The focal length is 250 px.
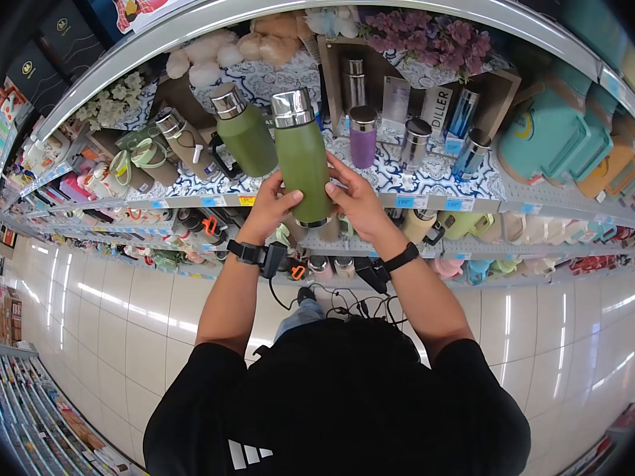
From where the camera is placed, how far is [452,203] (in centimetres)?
52.2

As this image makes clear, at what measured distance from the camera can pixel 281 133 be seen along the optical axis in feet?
1.120

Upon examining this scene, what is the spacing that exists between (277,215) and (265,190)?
0.061m

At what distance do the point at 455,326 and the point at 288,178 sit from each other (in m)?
0.372

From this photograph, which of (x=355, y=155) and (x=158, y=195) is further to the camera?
(x=158, y=195)

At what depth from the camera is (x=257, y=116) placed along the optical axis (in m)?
0.455

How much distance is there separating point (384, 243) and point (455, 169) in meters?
0.306

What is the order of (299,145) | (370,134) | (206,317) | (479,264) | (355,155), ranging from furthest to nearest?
(479,264)
(355,155)
(370,134)
(206,317)
(299,145)

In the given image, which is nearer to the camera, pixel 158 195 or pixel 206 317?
pixel 206 317

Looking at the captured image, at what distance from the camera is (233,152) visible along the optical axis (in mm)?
491

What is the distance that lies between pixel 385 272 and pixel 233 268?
0.860ft

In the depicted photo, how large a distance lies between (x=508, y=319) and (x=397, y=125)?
390.7cm

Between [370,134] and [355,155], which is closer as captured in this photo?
[370,134]

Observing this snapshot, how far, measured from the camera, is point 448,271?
42.68 inches

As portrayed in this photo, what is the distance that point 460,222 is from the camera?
883 millimetres

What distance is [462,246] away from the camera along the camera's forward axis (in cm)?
91.6

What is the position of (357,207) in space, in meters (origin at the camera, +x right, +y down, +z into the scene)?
(0.067, -0.051, 0.399)

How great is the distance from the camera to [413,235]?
876 millimetres

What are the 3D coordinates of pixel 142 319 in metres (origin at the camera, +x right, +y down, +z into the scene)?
(-1.463, 0.693, 1.574)

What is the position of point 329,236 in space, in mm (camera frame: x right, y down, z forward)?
(50, -7, 999)

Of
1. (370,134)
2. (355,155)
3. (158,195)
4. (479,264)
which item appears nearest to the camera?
(370,134)

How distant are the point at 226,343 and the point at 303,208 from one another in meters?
0.277

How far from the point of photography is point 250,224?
1.365ft
